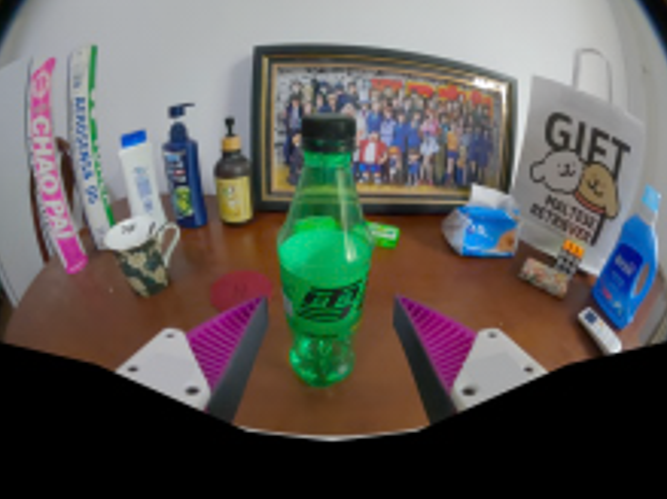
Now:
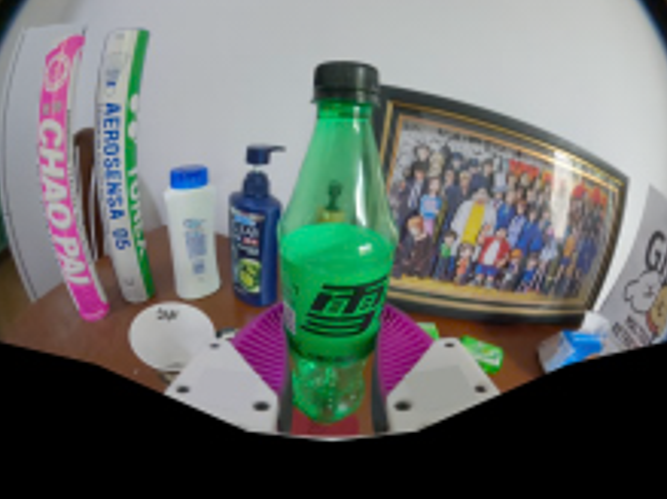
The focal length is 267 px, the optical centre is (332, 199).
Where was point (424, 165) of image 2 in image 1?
[298, 96]
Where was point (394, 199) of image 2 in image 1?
[281, 125]
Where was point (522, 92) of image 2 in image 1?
[381, 27]
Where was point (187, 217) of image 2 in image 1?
[135, 166]
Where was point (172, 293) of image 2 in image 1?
hidden
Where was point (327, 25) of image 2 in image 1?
[219, 12]
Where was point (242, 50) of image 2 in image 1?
[160, 44]
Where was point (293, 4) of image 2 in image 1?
[194, 2]
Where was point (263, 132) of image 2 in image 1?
[182, 101]
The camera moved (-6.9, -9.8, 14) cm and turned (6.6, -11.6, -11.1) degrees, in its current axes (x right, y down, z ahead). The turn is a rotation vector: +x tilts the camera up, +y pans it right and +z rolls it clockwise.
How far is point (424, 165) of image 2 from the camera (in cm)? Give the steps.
Same point in image 1: (298, 96)
Lens distortion: too large to triangulate
Estimated depth ≈ 39.5 cm
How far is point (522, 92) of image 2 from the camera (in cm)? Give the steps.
Same point in image 1: (381, 27)
Lens distortion: too large to triangulate
Estimated depth ≈ 36.6 cm
